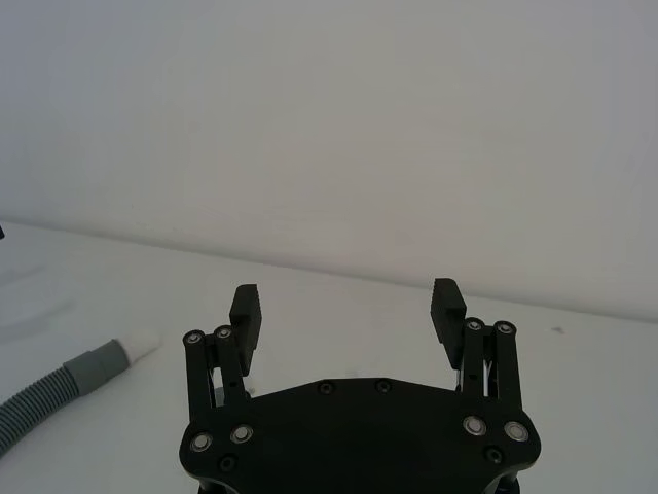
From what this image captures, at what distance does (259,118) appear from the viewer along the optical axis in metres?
0.395

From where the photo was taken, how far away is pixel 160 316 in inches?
13.91

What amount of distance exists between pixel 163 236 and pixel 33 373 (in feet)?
0.728

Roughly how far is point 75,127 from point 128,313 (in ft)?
0.775

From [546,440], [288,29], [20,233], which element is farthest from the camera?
[20,233]

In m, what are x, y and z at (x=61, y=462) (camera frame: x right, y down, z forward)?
(-0.163, 0.130, 0.241)

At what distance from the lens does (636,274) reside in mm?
371

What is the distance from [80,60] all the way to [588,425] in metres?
0.548

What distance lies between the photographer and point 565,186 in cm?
34.9

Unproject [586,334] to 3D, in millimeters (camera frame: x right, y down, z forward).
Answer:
(225, 78, 353)

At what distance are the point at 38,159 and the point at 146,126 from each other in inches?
6.24

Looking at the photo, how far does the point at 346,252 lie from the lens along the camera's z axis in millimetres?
434

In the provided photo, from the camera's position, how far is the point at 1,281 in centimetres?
38.8

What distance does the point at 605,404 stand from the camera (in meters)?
0.291

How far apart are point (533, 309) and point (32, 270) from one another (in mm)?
497

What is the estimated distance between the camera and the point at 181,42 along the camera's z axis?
1.249 feet

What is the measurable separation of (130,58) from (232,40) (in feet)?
0.375

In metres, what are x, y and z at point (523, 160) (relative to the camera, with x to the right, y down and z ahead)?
(0.166, -0.075, 0.347)

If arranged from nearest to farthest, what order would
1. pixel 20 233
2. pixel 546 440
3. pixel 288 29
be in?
1. pixel 546 440
2. pixel 288 29
3. pixel 20 233

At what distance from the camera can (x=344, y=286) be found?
39.6 cm

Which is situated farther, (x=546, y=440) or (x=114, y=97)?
(x=114, y=97)

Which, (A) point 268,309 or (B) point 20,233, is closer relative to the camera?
(A) point 268,309
